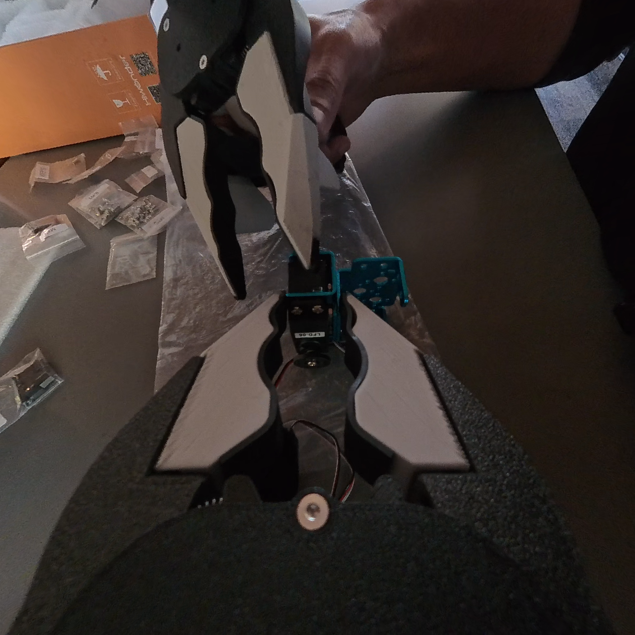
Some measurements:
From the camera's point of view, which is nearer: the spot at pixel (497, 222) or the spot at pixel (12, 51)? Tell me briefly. The spot at pixel (497, 222).
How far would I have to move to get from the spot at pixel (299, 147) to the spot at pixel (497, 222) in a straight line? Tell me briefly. 175 millimetres
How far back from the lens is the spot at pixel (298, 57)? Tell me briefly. I'd estimate 121 millimetres.
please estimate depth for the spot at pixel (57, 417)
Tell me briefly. Depth: 182 millimetres.
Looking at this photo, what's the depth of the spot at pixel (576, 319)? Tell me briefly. The spot at pixel (576, 319) sits about 180 millimetres away.
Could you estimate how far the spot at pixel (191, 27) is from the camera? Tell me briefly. It's 147 millimetres away.
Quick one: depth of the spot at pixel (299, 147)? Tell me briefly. Roughly 125 millimetres from the viewpoint.
